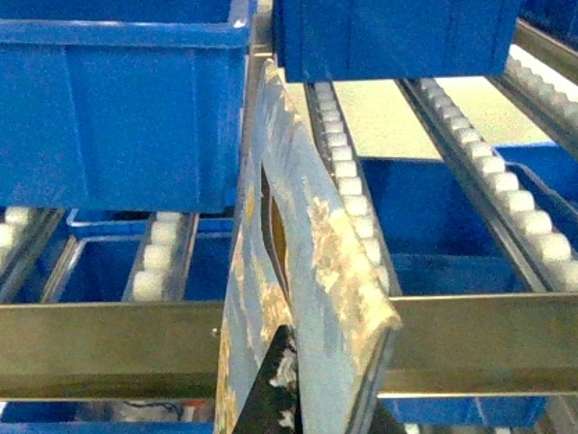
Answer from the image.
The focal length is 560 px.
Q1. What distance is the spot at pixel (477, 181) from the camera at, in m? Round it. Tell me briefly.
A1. Approximately 0.59 m.

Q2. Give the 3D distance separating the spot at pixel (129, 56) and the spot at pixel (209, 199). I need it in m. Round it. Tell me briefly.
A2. About 0.14 m.

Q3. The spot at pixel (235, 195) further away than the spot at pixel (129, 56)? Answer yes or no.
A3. yes

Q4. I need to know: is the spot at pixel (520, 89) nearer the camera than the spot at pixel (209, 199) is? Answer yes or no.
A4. no

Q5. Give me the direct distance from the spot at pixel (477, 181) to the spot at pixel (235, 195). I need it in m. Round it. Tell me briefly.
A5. About 0.25 m apart.

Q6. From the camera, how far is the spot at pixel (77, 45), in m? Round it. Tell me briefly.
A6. Its depth is about 0.41 m.

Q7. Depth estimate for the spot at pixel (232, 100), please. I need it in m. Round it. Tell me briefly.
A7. About 0.45 m from the camera.

